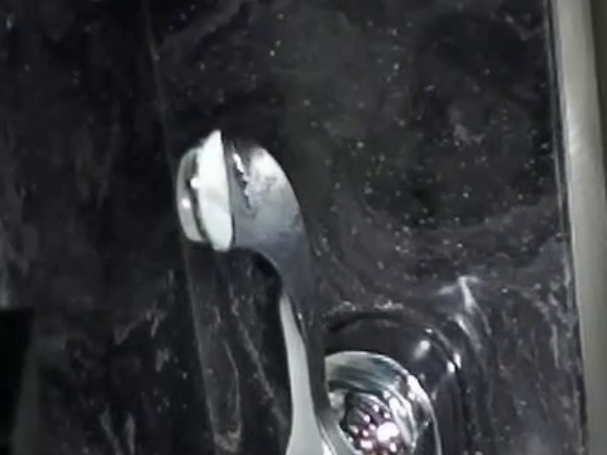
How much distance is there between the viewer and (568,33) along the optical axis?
32.0cm

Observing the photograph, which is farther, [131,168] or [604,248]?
[604,248]

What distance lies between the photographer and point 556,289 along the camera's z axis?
0.325 m

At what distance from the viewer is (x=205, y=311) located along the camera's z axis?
371 mm

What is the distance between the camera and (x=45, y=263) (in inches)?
11.49

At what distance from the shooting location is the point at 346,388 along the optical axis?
31.9cm

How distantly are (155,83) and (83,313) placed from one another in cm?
8.3

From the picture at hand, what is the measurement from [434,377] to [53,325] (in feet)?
0.383

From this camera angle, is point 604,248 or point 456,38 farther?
point 604,248

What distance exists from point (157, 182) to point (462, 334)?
0.342 feet

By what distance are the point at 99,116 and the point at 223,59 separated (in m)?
0.045

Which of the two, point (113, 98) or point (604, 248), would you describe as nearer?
point (113, 98)

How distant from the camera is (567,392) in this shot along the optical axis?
1.091 feet

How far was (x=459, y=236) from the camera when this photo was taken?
33.1 centimetres

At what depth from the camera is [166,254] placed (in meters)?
0.358

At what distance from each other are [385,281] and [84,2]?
123 millimetres

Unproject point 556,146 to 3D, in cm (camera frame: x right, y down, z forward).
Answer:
(6.7, -2.2, 31.4)

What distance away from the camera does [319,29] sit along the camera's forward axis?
12.90 inches

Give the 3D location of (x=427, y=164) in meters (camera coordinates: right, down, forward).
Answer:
(0.035, -0.018, 0.328)

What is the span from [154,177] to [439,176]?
0.292 feet

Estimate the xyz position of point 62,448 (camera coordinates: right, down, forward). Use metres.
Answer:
(-0.067, 0.061, 0.299)
